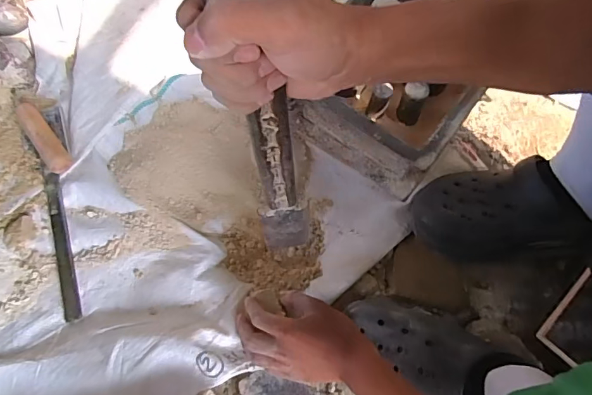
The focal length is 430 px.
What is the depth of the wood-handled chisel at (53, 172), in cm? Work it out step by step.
Opposite edges: (28, 99), (80, 318)
True size ≈ 31.7 cm
Size in the image = √((80 − 28)² + (318 − 99)²) = 225 px
Distance = focal length × true size ÷ size in the image = 430 × 31.7 ÷ 225 = 60.6 cm
